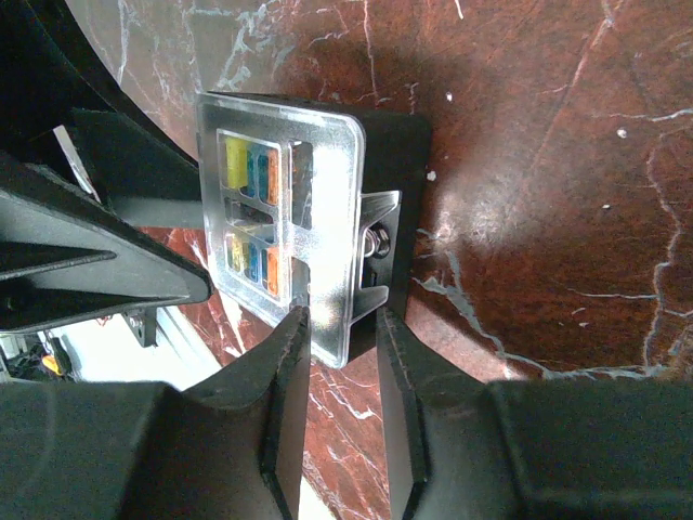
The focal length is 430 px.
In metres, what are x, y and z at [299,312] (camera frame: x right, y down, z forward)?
(-0.016, 0.016, 0.135)

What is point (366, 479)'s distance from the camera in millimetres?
210

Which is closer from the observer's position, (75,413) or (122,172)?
(75,413)

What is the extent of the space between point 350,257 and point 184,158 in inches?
3.87

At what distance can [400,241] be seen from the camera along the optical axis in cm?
14.0

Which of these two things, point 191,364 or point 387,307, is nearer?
point 387,307

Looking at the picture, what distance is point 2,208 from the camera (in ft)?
0.419

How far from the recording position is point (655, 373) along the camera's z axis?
10.8 cm

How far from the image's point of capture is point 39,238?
138mm

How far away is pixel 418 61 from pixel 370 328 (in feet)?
0.289

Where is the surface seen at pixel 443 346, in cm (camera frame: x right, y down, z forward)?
(3.4, 3.0, 15.4)

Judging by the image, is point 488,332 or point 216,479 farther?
point 488,332

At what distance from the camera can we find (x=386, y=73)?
0.464ft

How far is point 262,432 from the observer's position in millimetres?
62

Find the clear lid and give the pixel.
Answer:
(283, 218)

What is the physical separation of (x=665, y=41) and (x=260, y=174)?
115 mm

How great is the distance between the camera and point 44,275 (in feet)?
0.488

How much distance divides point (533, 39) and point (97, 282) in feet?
0.514
